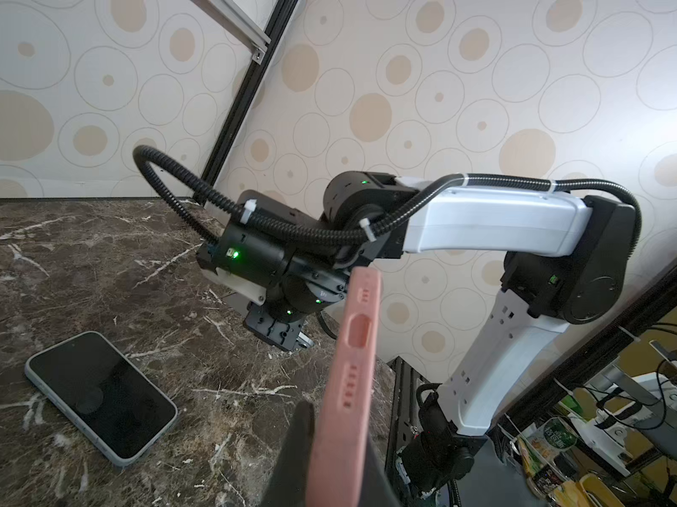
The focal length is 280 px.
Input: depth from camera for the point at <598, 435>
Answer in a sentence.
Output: The camera sees the point at <598, 435> at a depth of 1.076 m.
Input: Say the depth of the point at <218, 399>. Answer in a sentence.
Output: The scene depth at the point at <218, 399> is 0.381 m.
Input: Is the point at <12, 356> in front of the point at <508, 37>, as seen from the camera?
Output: Yes
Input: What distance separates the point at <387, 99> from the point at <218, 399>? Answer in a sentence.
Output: The point at <387, 99> and the point at <218, 399> are 0.677 m apart.
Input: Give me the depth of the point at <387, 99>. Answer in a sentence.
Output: Seen from the camera, the point at <387, 99> lies at a depth of 0.687 m.
